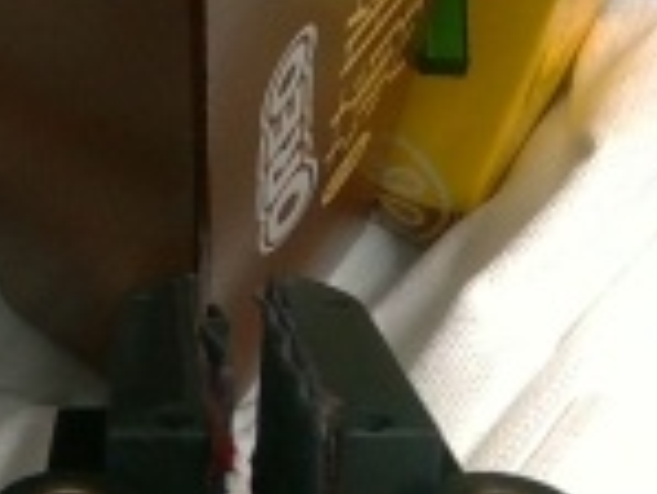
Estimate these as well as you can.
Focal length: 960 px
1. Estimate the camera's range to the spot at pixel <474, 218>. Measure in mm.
It's about 157 millimeters away.
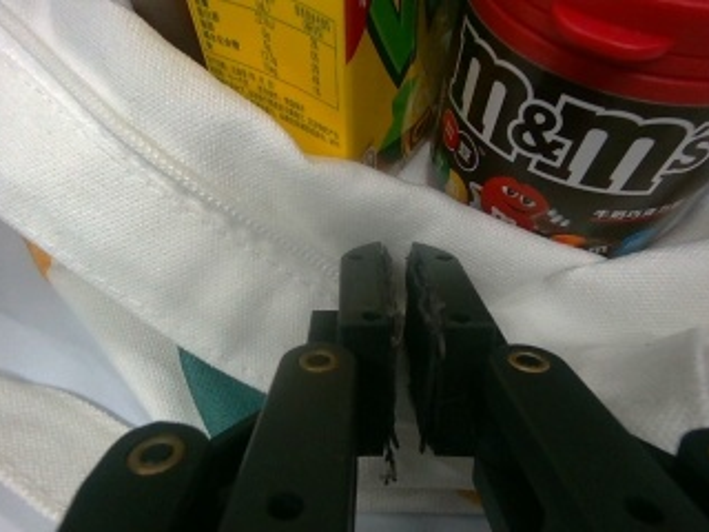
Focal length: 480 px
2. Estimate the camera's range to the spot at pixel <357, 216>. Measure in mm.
It's about 92 millimeters away.
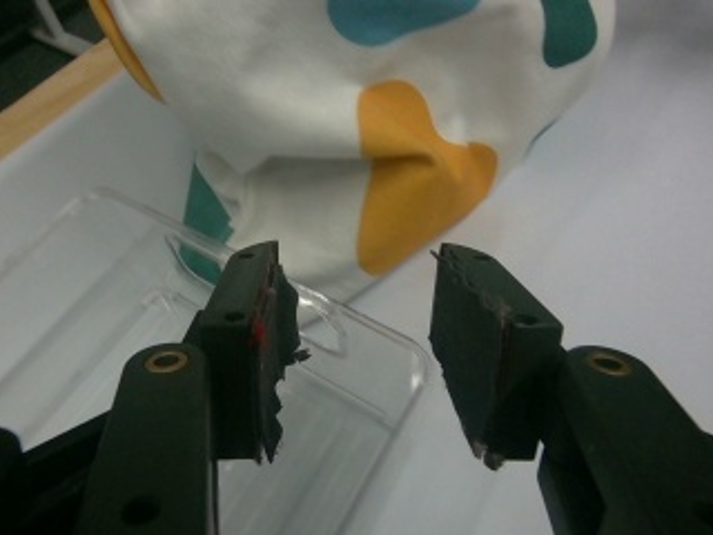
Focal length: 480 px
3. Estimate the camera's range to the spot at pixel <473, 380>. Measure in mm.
It's about 89 millimeters away.
